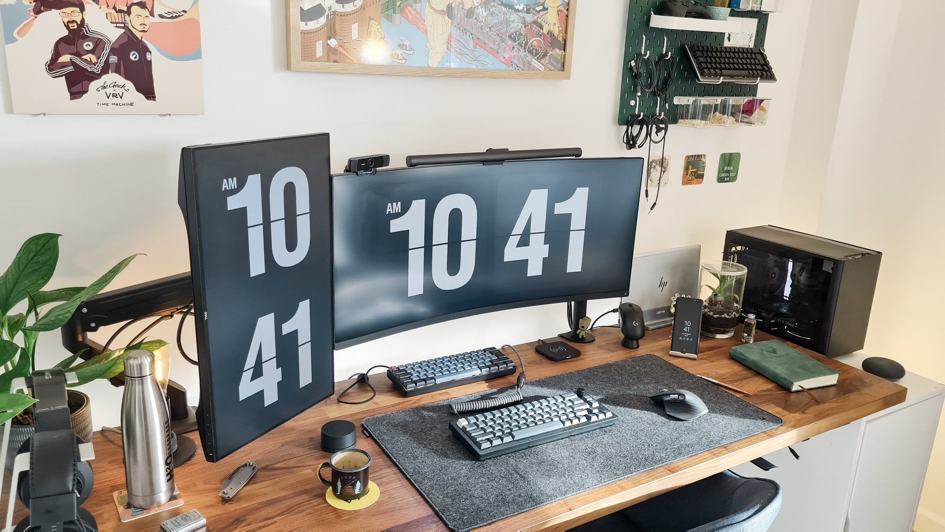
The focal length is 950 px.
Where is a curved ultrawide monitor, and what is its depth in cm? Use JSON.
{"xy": [479, 240], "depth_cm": 214.9}
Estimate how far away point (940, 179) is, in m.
2.69
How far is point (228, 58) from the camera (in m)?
1.90
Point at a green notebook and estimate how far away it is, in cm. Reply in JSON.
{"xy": [784, 365], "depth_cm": 225.6}
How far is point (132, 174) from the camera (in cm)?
185.7
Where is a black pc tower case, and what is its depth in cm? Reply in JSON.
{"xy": [806, 286], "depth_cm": 246.9}
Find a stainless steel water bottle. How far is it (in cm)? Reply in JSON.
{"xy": [145, 434], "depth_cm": 161.9}
